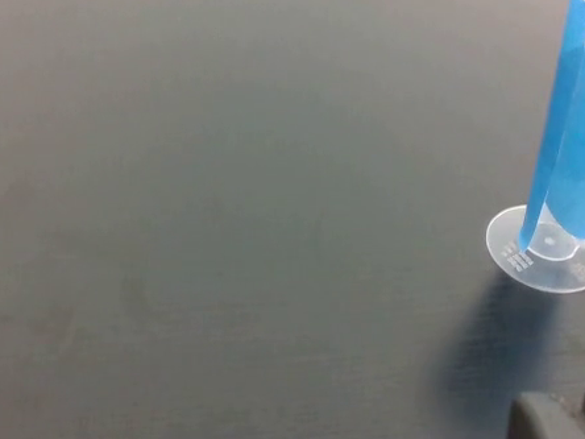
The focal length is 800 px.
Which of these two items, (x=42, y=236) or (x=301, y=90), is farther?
(x=301, y=90)

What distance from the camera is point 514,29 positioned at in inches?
20.48

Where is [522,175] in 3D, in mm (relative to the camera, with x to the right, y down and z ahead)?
(116, -22, 413)

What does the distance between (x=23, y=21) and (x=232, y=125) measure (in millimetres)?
162

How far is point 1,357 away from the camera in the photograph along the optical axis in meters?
0.308

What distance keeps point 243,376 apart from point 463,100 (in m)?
0.228

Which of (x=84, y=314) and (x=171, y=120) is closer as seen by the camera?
(x=84, y=314)

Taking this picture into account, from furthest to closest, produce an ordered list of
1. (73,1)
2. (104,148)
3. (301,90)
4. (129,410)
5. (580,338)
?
(73,1)
(301,90)
(104,148)
(580,338)
(129,410)

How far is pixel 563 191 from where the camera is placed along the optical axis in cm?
32.7

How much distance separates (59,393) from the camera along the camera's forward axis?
0.298m

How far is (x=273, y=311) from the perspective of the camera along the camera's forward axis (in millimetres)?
335

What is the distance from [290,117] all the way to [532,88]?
146mm

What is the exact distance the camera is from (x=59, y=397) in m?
0.297

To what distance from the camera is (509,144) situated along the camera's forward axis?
431 millimetres

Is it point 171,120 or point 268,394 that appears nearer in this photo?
point 268,394

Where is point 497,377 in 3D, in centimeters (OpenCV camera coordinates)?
(8.1, 6.3, 31.8)

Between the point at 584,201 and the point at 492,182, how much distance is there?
0.082 meters

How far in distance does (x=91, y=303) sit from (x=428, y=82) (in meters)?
0.242

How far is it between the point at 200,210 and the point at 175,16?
7.11 inches

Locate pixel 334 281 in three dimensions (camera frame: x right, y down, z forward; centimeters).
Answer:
(1.8, 2.7, 35.0)

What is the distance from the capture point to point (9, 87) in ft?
1.442

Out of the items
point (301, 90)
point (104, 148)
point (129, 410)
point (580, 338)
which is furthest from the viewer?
point (301, 90)

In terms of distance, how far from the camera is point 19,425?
287 mm
